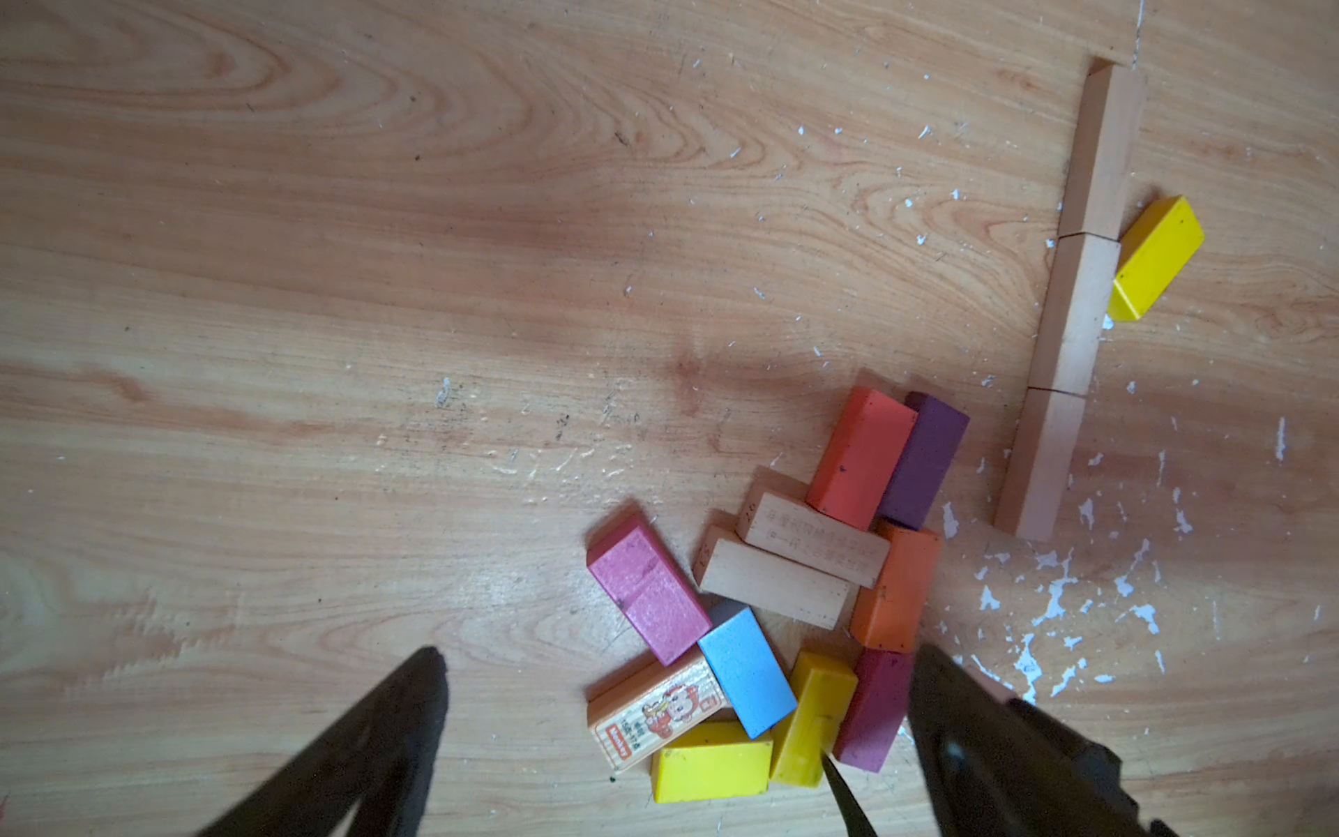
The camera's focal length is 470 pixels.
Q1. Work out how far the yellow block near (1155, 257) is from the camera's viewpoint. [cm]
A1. 25.0 cm

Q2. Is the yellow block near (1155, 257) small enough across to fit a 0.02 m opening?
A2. nope

